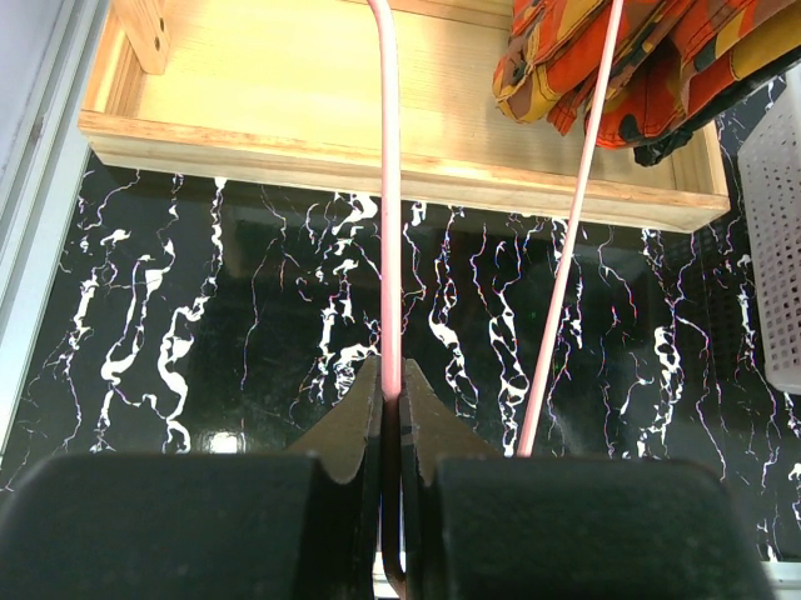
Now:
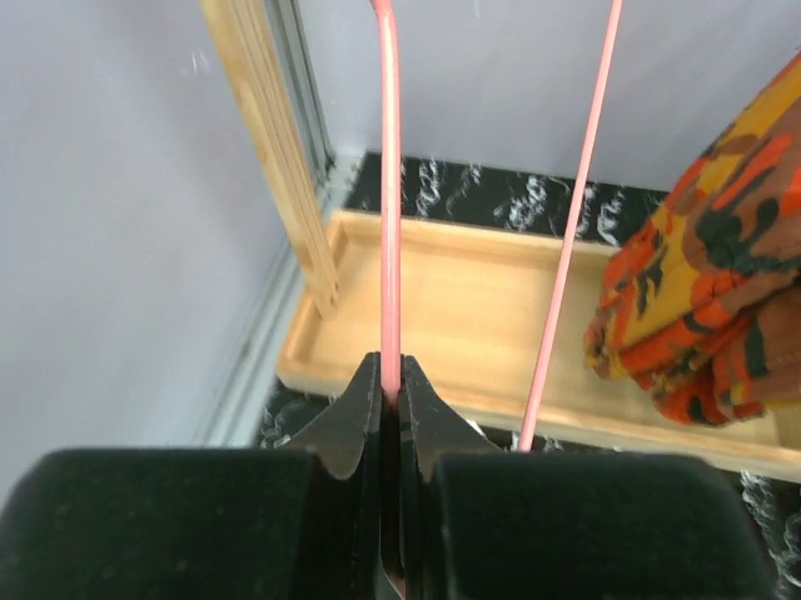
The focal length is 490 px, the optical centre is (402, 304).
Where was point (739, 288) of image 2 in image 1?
out of view
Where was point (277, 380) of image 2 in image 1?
[90, 156]
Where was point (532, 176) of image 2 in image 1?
out of view
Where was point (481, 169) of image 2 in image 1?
out of view
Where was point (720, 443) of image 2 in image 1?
[631, 189]
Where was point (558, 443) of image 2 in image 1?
[463, 211]
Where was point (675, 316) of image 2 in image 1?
out of view
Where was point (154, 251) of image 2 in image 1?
out of view
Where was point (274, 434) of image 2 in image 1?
[98, 225]
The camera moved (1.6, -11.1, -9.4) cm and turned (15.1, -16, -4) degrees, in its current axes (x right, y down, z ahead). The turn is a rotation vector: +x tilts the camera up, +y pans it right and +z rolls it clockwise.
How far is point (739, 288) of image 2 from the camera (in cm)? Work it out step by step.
In image 1: out of view, so can't triangulate
Depth by eye ≈ 27.1 cm
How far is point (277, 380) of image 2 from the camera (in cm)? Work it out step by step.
In image 1: (90, 156)
Lens distortion: small
Corrected for the turn = (90, 156) rotated by (-15.1, 16, 4) degrees = (271, 285)
Disparity in y = 285 - 380 = -95 px
Pixels from centre = 285 - 304 = -19 px
Depth = (focal length × move down - pixels from centre × move ahead) / disparity = (490 × (-11.1) - (-19) × (-9.4)) / (-95) = (-5439 - 178.6) / (-95) = -5617.6 / (-95) = 59.1 cm
